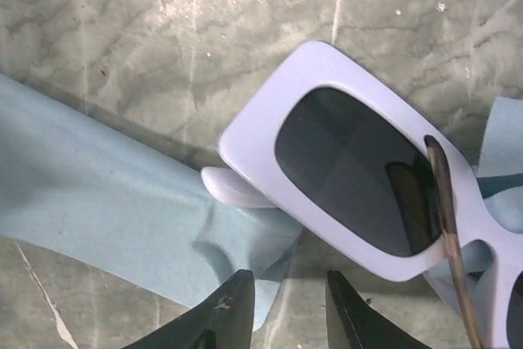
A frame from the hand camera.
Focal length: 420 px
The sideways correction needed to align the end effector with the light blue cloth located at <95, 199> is 7 cm left.
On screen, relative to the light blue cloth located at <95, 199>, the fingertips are lower.
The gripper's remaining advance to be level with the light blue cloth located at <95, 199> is 2 cm.
